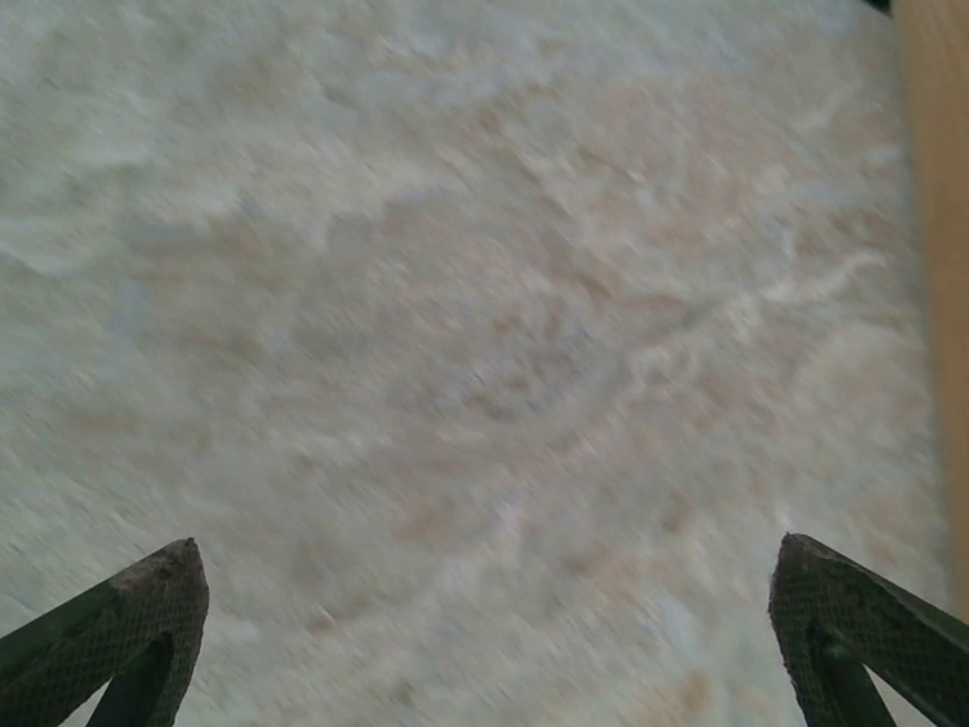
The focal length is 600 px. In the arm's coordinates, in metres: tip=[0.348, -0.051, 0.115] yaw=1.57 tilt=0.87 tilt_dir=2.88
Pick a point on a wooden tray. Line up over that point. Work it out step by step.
Wooden tray: at (939, 227)
Spot straight below the gripper: (391, 577)
Error right in the image ~ 0.276 m
Error up in the image ~ 0.171 m
Image right, in the arm's axes = (cos(yaw), sin(yaw)) = (cos(1.57), sin(1.57)) = (0.001, 1.000)
Image up, in the arm's axes = (-sin(yaw), cos(yaw)) = (-1.000, 0.001)
Move = error right * image right + error up * image up = 0.276 * (0.001, 1.000) + 0.171 * (-1.000, 0.001) = (-0.171, 0.276) m
Goal = tip + move = (0.348, -0.051) + (-0.171, 0.276) = (0.177, 0.225) m
Distance to move = sqrt((-0.171)**2 + 0.276**2) = 0.325 m
Already lined up (within 0.02 m)? 0.325 >= 0.02, so no
